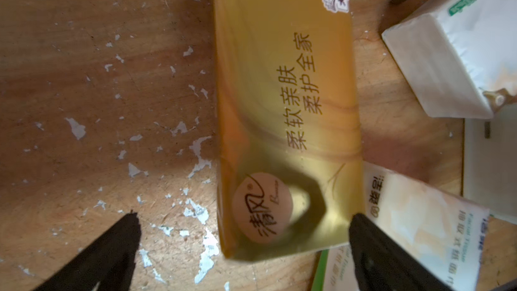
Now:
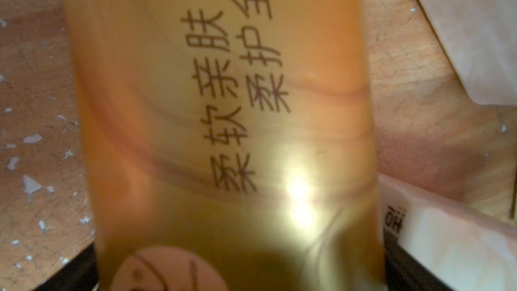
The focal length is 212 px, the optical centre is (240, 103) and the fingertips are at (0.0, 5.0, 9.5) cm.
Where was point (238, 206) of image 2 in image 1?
[297, 156]
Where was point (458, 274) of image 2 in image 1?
[414, 212]
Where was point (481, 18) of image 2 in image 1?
[425, 62]
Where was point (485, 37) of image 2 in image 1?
[429, 74]
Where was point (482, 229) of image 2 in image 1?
[427, 186]
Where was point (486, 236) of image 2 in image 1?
[430, 191]
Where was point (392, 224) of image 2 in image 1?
[376, 186]
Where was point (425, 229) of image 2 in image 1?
[394, 186]
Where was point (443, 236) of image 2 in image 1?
[405, 190]
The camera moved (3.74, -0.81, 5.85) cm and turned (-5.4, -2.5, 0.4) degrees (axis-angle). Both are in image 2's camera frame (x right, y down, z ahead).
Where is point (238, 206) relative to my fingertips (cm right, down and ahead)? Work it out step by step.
Same point in image 1: (297, 156)
Lens distortion: small
With the camera's turn undone = (297, 156) rotated by (5.4, 2.5, -0.4) degrees = (306, 135)
Shift in y = 135 - 206 = -71 px
Pixels from centre = 135 - 103 = 32 px
Depth = (focal length × move down - pixels from centre × move ahead) / shift = (212 × (-0.81) - 32 × 5.85) / (-71) = (-171.72 - 187.2) / (-71) = -358.92 / (-71) = 5.1 cm
Right of the camera ≈ -0.1 cm
Down from the camera ≈ 2.3 cm
Offset = (right, down, depth) - fingertips = (-0.1, 2.3, 5.1) - (0.0, 5.0, 9.5) = (-0.1, -2.7, -4.4) cm
Between the fingers? no
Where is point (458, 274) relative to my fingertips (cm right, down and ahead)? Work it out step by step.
Same point in image 1: (414, 212)
Lens distortion: small
With the camera's turn undone = (414, 212) rotated by (5.4, 2.5, -0.4) degrees = (423, 190)
Shift in y = 190 - 274 = -84 px
Pixels from centre = 190 - 103 = 87 px
Depth = (focal length × move down - pixels from centre × move ahead) / shift = (212 × (-0.81) - 87 × 5.85) / (-84) = (-171.72 - 508.95) / (-84) = -680.67 / (-84) = 8.1 cm
Right of the camera ≈ 8.4 cm
Down from the camera ≈ 6.1 cm
Offset = (right, down, depth) - fingertips = (8.4, 6.1, 8.1) - (0.0, 5.0, 9.5) = (8.4, 1.1, -1.4) cm
Between the fingers? no
